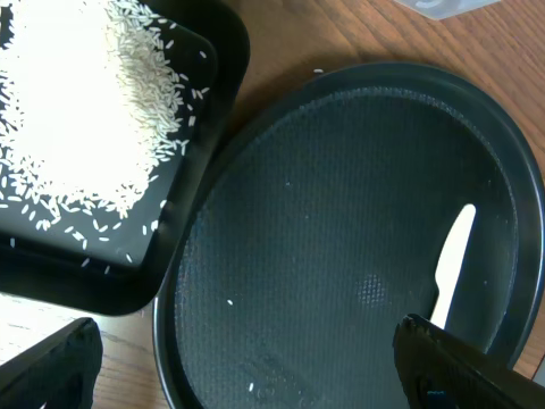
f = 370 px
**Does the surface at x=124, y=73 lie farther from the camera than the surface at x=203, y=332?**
Nope

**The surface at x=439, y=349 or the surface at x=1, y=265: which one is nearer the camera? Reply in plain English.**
the surface at x=439, y=349

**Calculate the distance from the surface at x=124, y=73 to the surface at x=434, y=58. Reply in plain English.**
approx 9.4 in

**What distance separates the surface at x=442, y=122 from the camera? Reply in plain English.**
Approximately 12.3 in.

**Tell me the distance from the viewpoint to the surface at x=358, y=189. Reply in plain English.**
The depth is 11.6 in.

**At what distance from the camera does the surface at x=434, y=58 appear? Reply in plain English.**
Roughly 11.9 in from the viewpoint.

